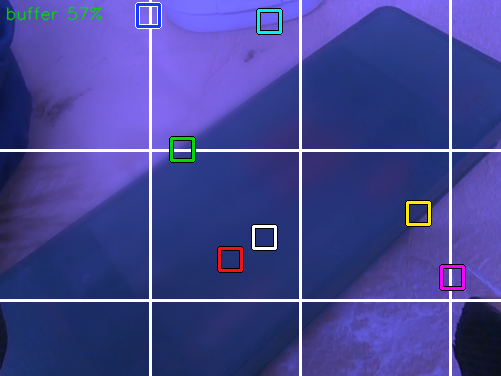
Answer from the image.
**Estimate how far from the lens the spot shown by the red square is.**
Approximately 13.7cm.

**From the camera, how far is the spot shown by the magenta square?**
Roughly 15.7cm.

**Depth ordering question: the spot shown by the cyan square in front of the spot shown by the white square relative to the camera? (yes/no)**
no

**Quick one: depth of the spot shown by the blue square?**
It's roughly 23.7cm from the lens.

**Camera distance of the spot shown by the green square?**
It's roughly 15.9cm from the lens.

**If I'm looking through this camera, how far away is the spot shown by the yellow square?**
14.7cm, roughly.

